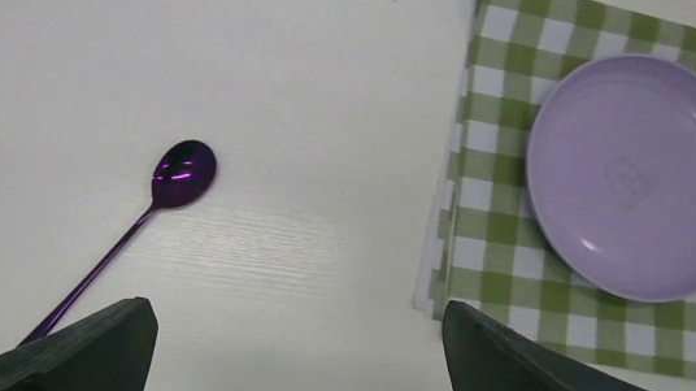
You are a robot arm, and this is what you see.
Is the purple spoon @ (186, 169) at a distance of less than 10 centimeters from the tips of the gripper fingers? nope
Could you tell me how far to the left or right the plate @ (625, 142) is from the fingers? About 26.1 centimeters to the right.
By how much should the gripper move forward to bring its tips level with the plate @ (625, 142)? The plate @ (625, 142) is 25.5 centimeters ahead.
